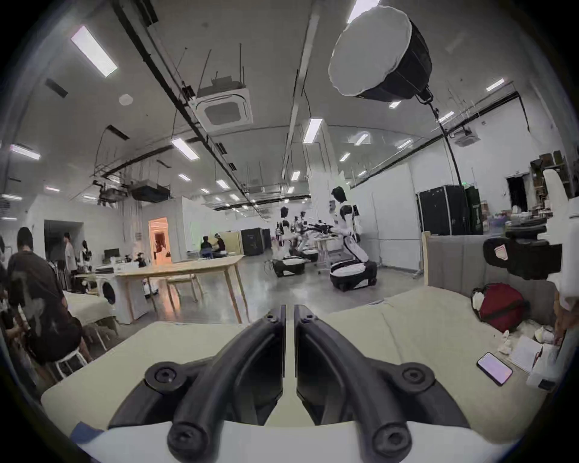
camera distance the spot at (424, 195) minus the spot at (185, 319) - 5 ft
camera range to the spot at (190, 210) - 22 ft
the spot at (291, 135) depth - 17 ft
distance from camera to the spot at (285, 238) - 12 ft
